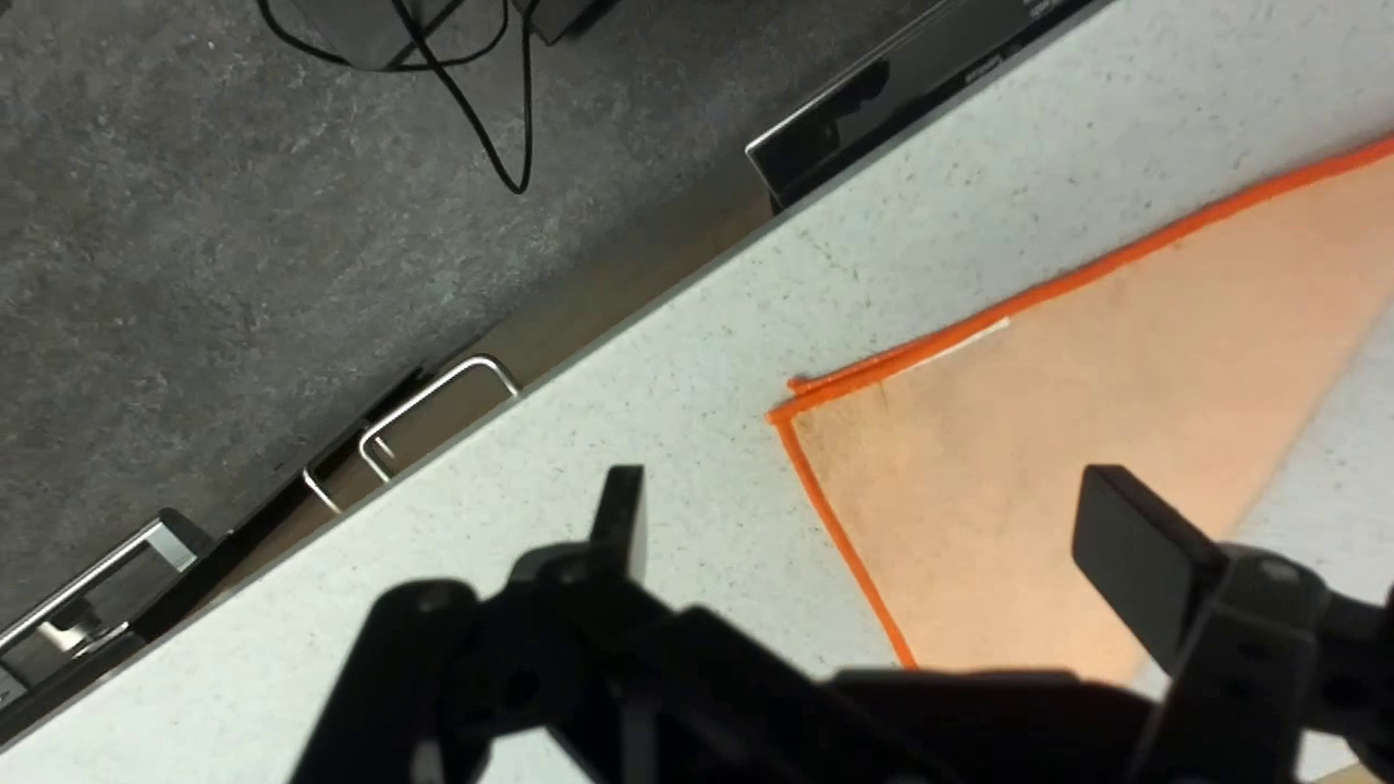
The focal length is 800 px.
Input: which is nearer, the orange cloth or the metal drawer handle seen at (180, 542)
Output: orange cloth
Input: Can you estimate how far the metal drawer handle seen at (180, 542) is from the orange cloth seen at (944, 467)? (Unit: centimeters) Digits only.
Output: 72
